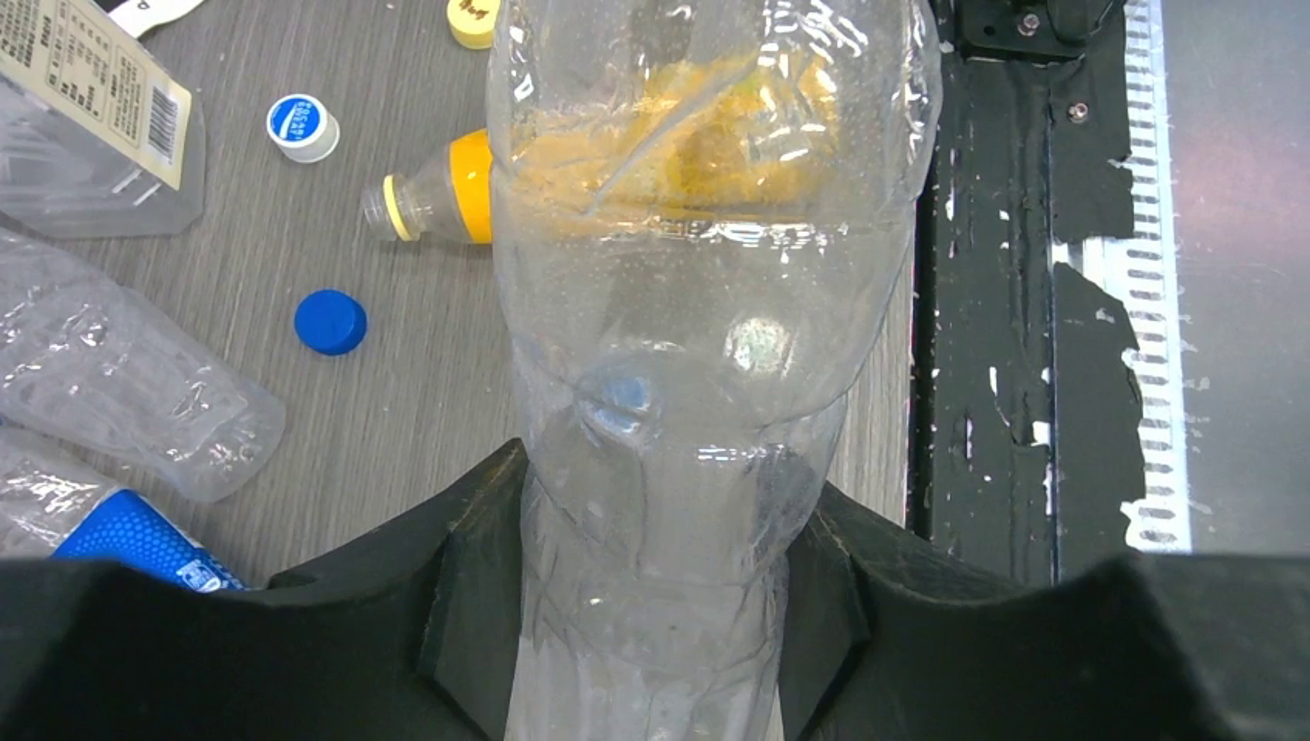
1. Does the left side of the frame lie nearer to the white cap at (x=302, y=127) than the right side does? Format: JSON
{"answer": "yes"}
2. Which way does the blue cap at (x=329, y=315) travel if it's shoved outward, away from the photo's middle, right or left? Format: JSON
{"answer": "left"}
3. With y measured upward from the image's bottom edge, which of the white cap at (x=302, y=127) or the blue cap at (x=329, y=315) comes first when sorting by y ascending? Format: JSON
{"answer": "the blue cap"}
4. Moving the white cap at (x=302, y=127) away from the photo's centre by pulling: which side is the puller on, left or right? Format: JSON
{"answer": "left"}
